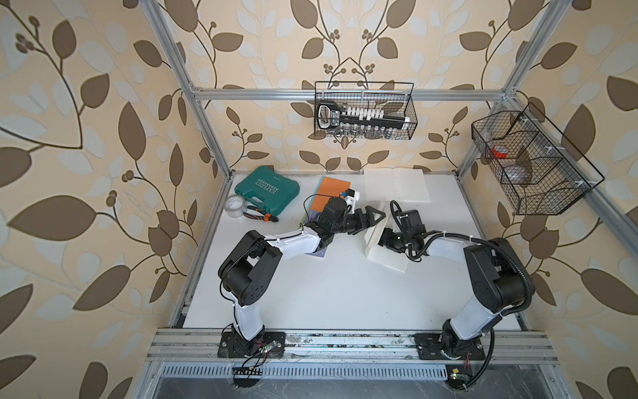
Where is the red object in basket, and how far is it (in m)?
(499, 151), 0.825 m
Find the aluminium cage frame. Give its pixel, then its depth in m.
(610, 209), 0.574 m
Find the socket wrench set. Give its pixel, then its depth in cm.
(343, 121), 87.3 cm
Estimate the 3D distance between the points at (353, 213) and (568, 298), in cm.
66.3
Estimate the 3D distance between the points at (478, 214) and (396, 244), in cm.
54.8
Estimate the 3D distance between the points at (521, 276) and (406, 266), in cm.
48.2
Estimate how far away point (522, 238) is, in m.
0.879
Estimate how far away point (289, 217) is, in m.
1.077
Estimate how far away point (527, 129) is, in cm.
81.0
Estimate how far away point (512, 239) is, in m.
0.931
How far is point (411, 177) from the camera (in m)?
1.204
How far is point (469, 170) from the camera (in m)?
1.211
